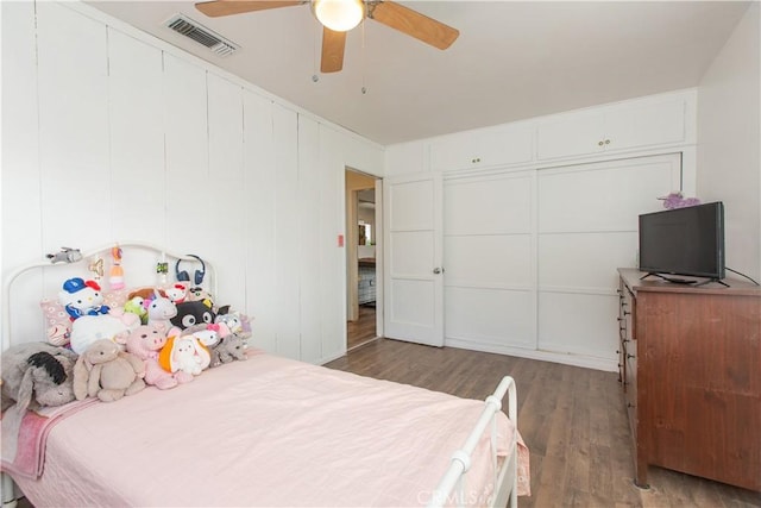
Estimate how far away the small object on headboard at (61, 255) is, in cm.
169.3
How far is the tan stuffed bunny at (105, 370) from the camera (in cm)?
145.5
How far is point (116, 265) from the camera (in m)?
1.877
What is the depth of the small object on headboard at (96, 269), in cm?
184.7
